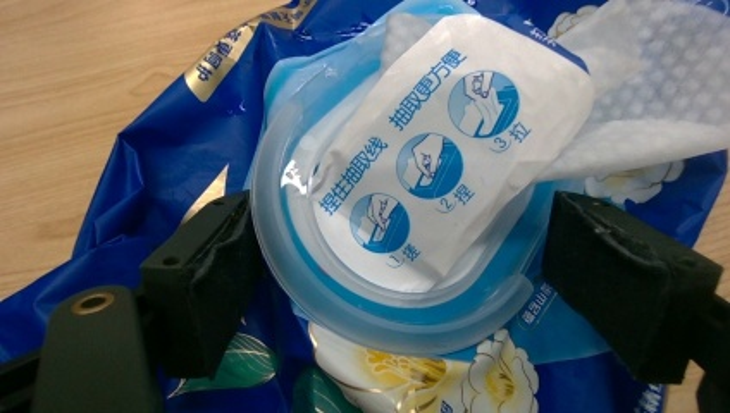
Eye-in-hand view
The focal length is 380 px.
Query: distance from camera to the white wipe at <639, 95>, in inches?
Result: 3.7
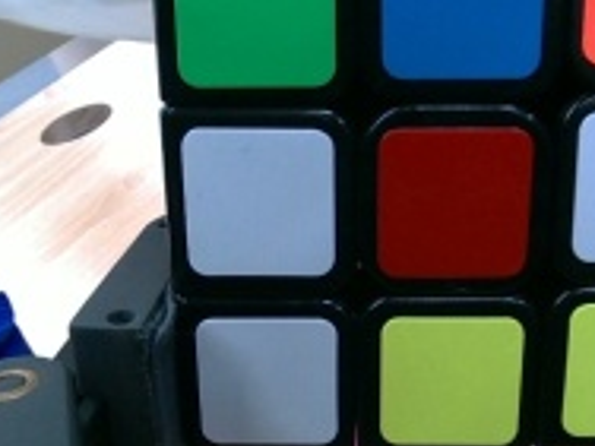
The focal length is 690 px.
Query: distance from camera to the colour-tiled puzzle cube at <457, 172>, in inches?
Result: 2.9
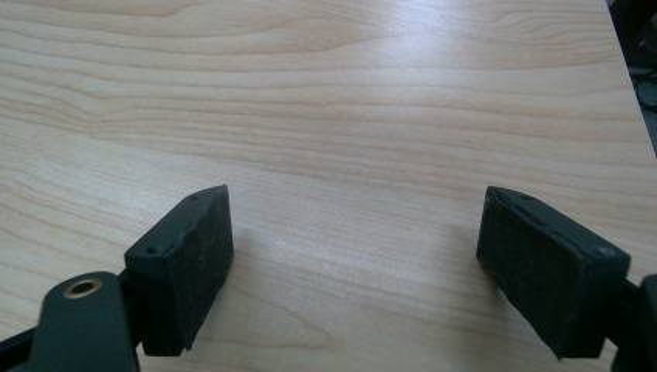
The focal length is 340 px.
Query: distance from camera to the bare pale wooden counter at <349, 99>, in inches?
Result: 5.3
